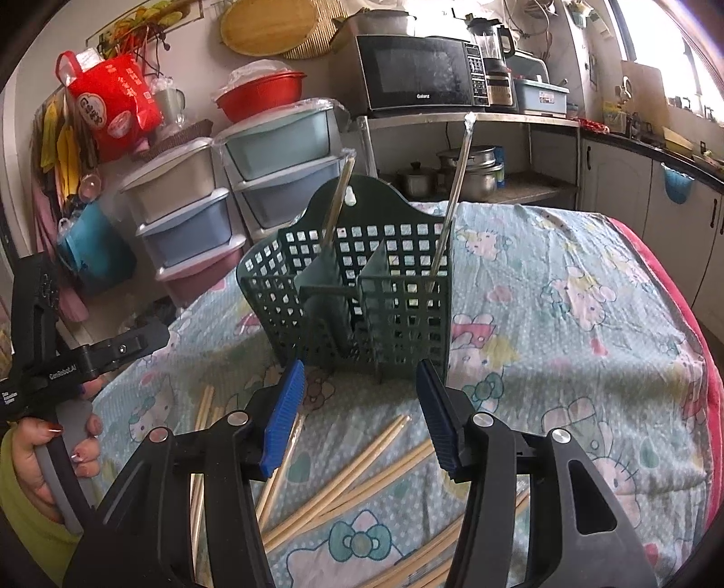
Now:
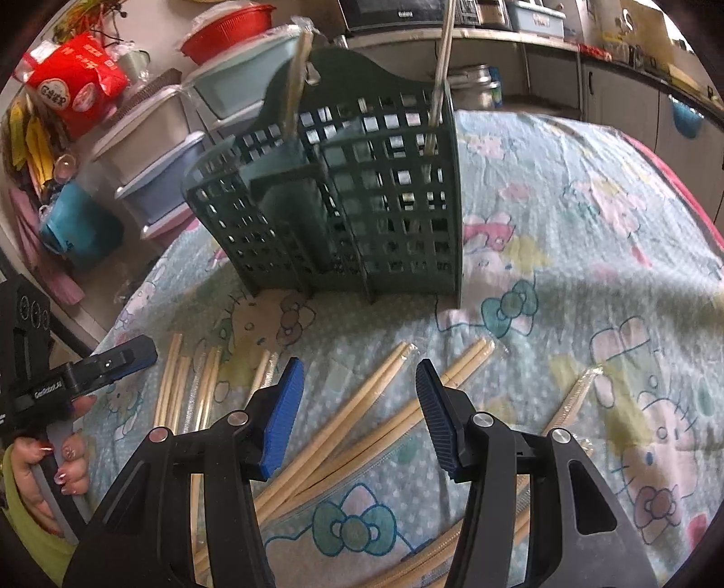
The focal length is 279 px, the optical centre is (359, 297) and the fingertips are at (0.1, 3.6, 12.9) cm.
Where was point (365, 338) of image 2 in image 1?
[374, 410]
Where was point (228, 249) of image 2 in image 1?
[267, 328]
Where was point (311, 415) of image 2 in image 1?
[331, 462]
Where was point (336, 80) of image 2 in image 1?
[369, 206]
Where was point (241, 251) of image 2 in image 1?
[278, 331]
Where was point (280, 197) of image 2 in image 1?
[320, 302]
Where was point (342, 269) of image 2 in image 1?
[358, 353]
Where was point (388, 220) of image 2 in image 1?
[397, 316]
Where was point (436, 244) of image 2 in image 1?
[431, 334]
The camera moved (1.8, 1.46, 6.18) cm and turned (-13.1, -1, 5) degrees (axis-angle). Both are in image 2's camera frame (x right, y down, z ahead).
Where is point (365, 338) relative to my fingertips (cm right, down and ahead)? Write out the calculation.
Match in image 1: (374, 410)
Lens distortion: too large to triangulate
Estimated depth ≈ 16.6 cm
Right of the camera = (x − centre x) × depth ÷ focal length = (365 − 359) × 16.6 ÷ 279 = 0.4 cm
Down from the camera = (y − centre y) × depth ÷ focal length = (338 − 297) × 16.6 ÷ 279 = 2.4 cm
From the fingertips = (right, down, depth) − fingertips = (0.4, 2.4, 16.6) − (0.1, 3.6, 12.9) = (0.3, -1.2, 3.7) cm
Between the fingers? no
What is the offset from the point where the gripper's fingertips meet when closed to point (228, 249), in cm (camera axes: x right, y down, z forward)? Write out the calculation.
Match in image 1: (267, 328)
Lens distortion: too large to triangulate
Estimated depth ≈ 19.3 cm
Right of the camera ≈ -10.0 cm
Down from the camera ≈ -3.6 cm
From the fingertips = (right, down, depth) − fingertips = (-10.0, -3.6, 19.3) − (0.1, 3.6, 12.9) = (-10.1, -7.2, 6.4) cm
Between the fingers? no
